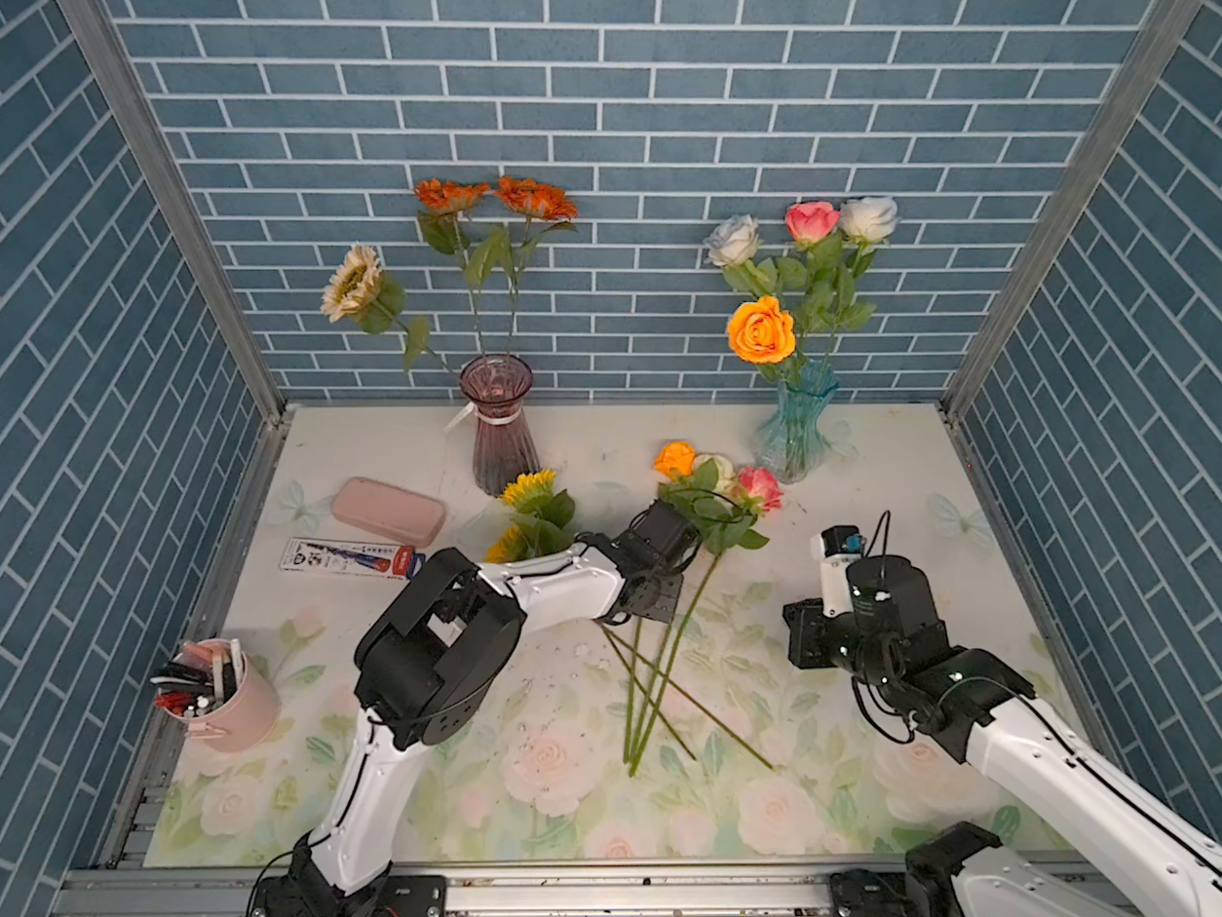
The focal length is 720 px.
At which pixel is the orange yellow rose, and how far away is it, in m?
(759, 330), 0.827 m
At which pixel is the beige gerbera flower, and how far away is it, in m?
(357, 290), 0.766 m
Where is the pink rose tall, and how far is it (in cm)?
(814, 222), 95.2 cm
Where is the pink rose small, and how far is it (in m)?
(758, 491), 1.067 m
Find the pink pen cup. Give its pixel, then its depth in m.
(230, 699), 0.790 m
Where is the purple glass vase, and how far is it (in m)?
(499, 383), 1.011 m
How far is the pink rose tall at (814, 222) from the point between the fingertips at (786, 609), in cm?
50.8
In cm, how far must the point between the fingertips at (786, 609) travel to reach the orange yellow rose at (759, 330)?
32.6
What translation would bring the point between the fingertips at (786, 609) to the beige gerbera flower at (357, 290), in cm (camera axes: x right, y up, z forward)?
-47.9, 35.5, -7.3
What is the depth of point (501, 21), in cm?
81.1
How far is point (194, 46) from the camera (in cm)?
83.2
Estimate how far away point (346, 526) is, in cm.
108.3
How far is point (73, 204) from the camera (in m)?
0.791
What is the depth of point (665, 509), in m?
0.800
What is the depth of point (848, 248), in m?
0.971
